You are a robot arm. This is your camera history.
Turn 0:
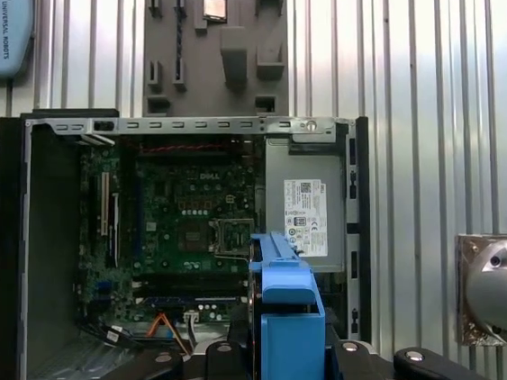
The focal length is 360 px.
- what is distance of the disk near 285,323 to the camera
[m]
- Roughly 0.121 m
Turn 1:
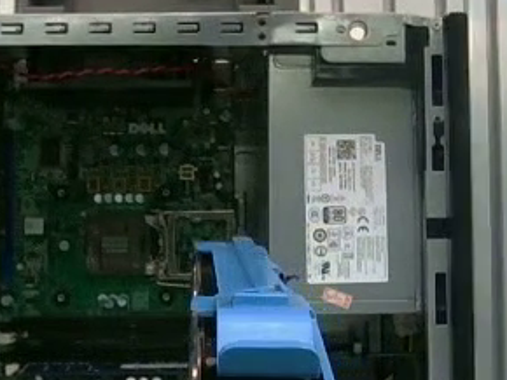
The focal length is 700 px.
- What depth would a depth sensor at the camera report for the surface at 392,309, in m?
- Roughly 0.368 m
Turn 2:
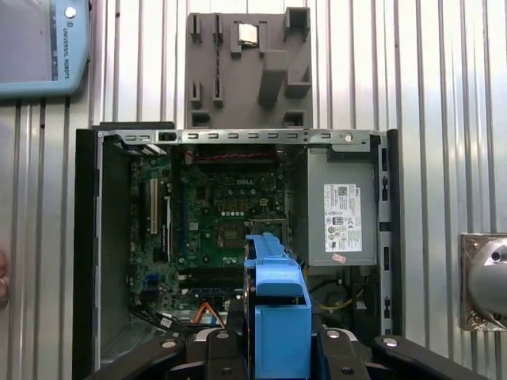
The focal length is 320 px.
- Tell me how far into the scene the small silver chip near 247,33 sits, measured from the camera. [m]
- Roughly 0.515 m
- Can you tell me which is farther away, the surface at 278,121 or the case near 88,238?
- The surface at 278,121
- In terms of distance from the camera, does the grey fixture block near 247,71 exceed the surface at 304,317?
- Yes
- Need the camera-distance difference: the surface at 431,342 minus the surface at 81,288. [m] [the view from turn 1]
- Roughly -0.129 m
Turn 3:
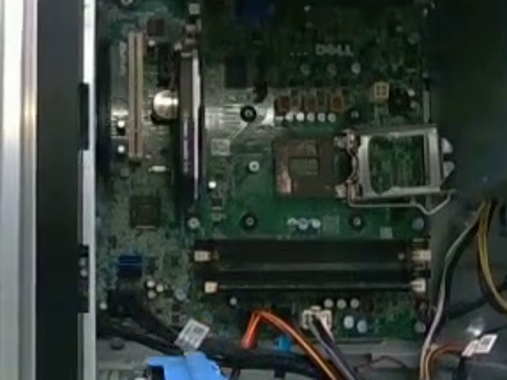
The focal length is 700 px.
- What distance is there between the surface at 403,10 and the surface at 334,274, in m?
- Roughly 0.196 m
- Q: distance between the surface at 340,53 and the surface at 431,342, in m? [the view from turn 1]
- Roughly 0.154 m
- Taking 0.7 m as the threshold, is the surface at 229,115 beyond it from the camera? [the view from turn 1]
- No
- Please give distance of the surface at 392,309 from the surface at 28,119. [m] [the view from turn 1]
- Roughly 0.284 m
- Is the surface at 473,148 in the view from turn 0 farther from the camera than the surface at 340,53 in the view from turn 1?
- Yes
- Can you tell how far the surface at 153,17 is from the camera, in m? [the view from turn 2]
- Roughly 0.531 m
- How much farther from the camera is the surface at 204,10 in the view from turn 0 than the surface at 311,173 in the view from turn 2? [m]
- 0.148 m
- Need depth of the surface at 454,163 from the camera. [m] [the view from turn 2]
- Roughly 0.533 m
